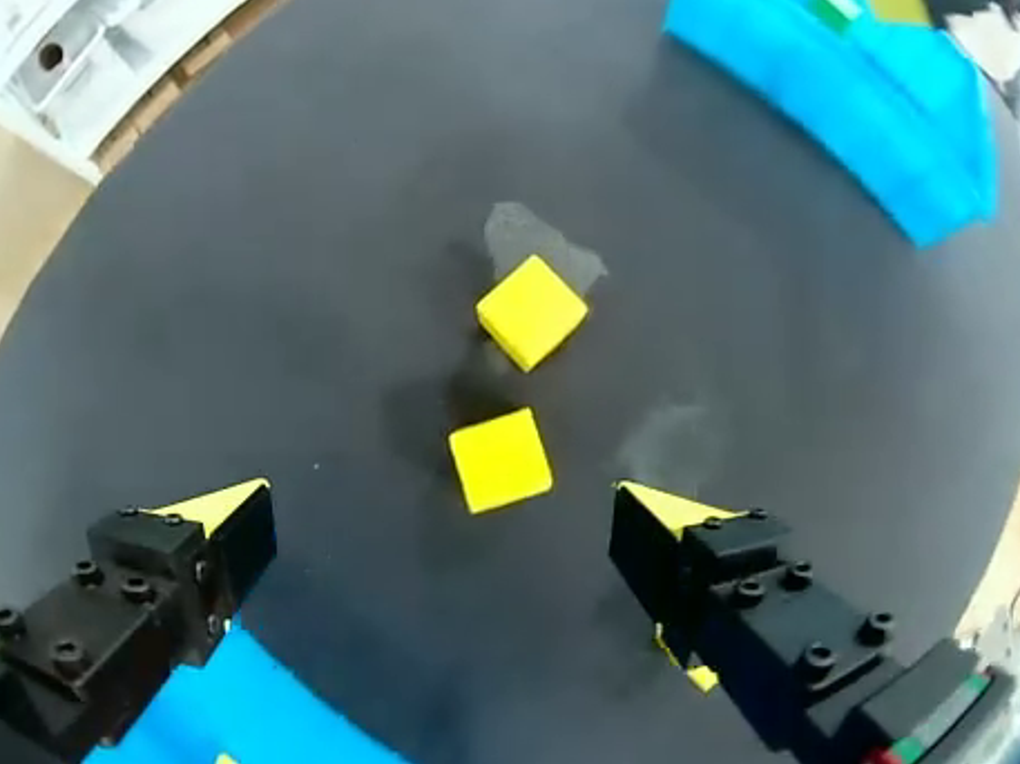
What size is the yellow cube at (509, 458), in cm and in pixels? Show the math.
True span: about 3.2 cm
Opposite edges: (458, 475), (543, 448)
Span in the image = sqrt((543 - 458)^2 + (475 - 448)^2) = 89 px
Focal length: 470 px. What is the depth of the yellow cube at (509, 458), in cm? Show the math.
Depth = focal length * true span / span in the image = 470 * 3.2 / 89 = 16.9 cm
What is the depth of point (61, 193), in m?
1.18
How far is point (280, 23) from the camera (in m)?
0.26
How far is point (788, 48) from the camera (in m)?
0.17
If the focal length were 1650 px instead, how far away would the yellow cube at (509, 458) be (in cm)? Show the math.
Depth = focal length * true span / span in the image = 1650 * 3.2 / 89 = 59.3 cm
